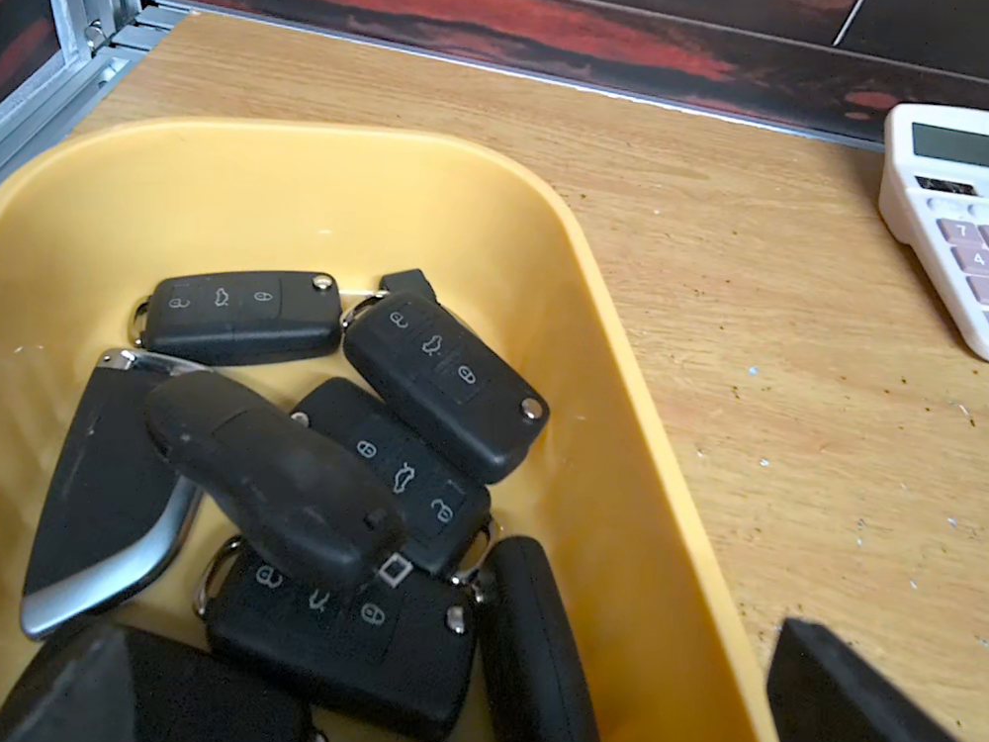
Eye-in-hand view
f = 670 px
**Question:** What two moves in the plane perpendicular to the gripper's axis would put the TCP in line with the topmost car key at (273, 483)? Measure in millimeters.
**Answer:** left by 41 / down by 26

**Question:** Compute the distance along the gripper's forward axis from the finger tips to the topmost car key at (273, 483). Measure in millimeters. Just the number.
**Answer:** 61

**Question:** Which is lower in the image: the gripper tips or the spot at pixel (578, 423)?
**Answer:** the gripper tips

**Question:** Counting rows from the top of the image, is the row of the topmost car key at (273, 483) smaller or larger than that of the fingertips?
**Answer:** smaller

